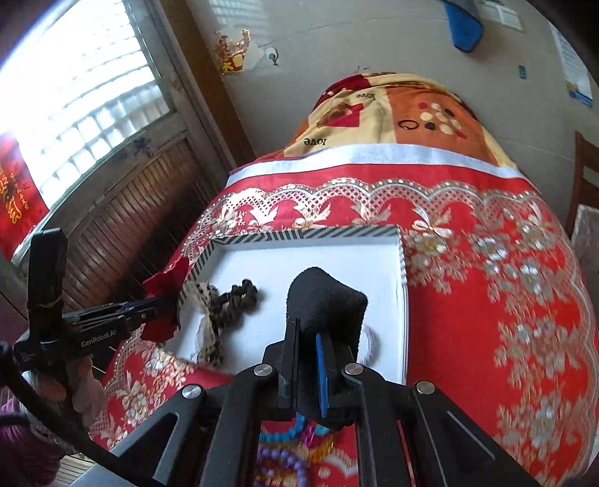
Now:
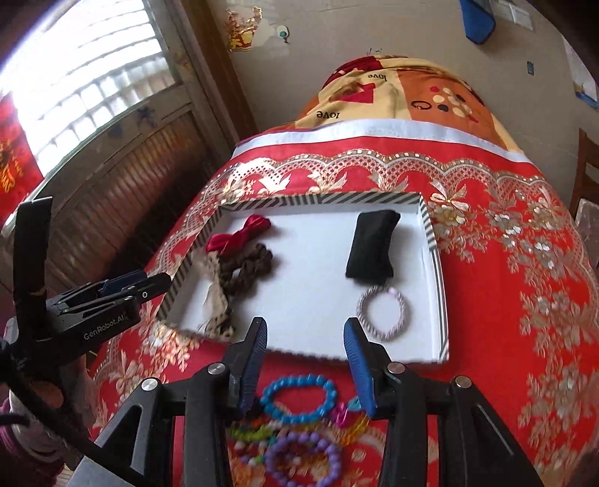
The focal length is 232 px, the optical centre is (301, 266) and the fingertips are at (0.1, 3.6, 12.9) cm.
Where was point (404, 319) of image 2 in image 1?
[371, 354]
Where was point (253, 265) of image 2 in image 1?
[239, 300]
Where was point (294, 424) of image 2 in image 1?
[270, 442]
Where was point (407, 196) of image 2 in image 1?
[384, 229]
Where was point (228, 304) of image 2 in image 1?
[216, 338]
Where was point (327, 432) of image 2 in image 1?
[297, 450]
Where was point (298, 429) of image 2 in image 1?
[272, 446]
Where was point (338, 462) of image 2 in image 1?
[304, 477]
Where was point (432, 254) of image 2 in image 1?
[403, 289]
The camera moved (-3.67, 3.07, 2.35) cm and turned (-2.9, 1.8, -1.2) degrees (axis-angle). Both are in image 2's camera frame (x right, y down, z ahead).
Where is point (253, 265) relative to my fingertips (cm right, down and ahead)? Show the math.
Match in image 1: (239, 300)
Lens distortion: too large to triangulate
Depth by eye ≈ 28.8 cm
Right of the camera = (x - centre x) · depth / focal length = (253 - 301) · 28.8 / 232 = -6.0 cm
Down from the camera = (y - centre y) · depth / focal length = (265 - 266) · 28.8 / 232 = -0.1 cm
From the fingertips = (right, down, depth) - fingertips = (-6.0, -0.1, 28.8) - (0.1, 3.6, 12.9) = (-6.1, -3.7, 15.9) cm
Between the fingers? no
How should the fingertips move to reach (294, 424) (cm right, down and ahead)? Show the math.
Match in image 1: (270, 442)
Lens distortion: too large to triangulate
Depth by eye ≈ 17.4 cm
Right of the camera ≈ -0.6 cm
Down from the camera ≈ 14.3 cm
From the fingertips = (right, down, depth) - fingertips = (-0.6, 14.3, 17.4) - (0.1, 3.6, 12.9) = (-0.7, 10.7, 4.5) cm
Between the fingers? no
